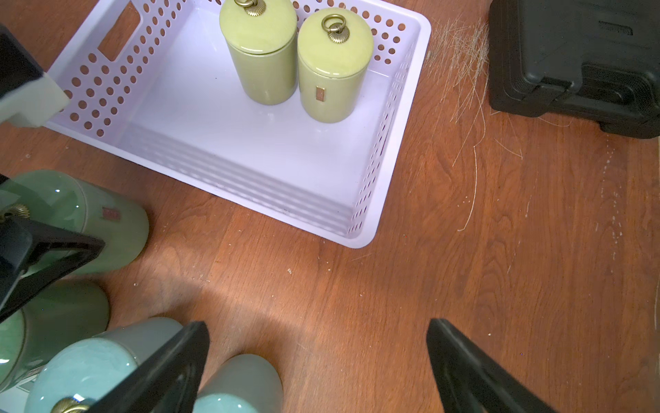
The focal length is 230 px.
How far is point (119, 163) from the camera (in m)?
0.28
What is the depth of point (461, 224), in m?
0.29
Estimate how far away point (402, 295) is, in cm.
26.5
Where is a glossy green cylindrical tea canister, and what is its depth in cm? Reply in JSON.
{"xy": [46, 197], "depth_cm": 17.8}
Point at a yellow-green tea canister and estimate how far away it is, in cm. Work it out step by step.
Position in the image: (335, 38)
Opposite edges: (298, 65), (367, 65)
Size in pixels = 367 - 298 = 69 px
Physical size: about 7.0 cm
Distance from the camera = focal length * physical size / size in pixels = 230 * 7.0 / 69 = 23.3 cm
